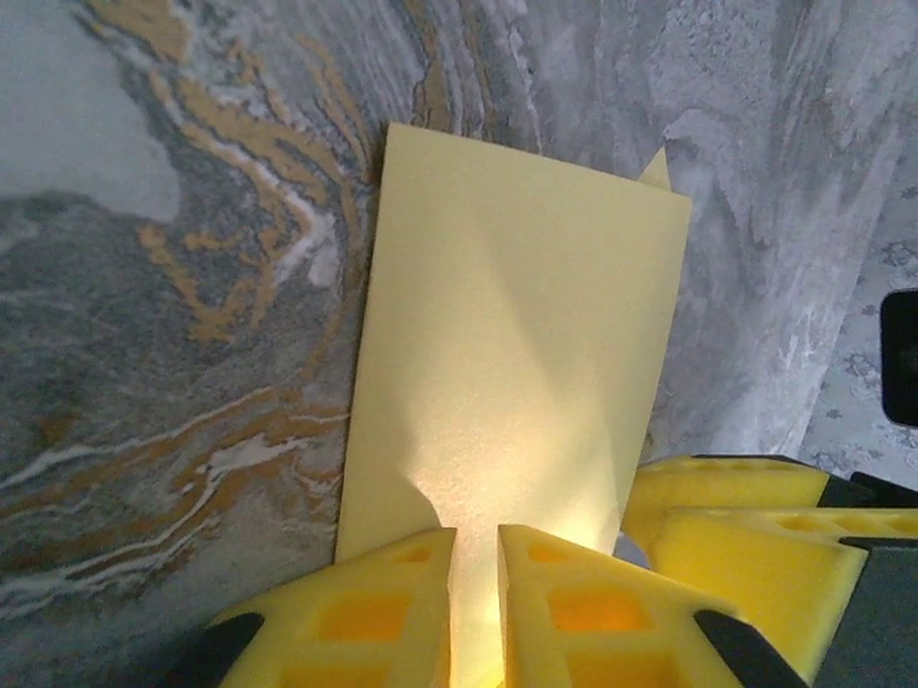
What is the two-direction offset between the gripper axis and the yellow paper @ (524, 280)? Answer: 0.3 inches right, then 1.7 inches up
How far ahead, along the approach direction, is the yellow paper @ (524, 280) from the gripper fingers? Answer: ~0.6 inches
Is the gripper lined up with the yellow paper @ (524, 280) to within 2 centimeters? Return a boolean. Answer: false
